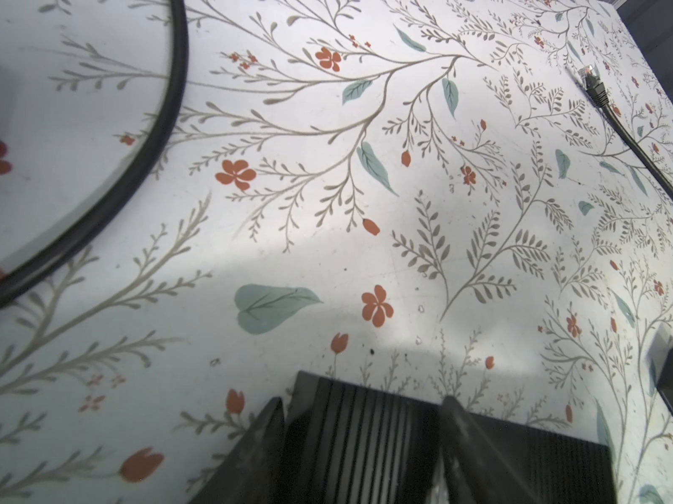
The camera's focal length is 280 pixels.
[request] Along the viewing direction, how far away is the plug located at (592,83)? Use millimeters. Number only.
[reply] 267
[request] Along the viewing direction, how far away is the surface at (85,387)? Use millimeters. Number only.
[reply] 90
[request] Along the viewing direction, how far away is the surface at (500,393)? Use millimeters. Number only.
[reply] 137
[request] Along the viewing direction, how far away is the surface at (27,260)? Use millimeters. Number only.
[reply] 89
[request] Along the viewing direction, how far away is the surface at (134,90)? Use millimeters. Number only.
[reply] 121
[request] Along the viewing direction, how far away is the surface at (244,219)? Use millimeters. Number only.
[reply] 120
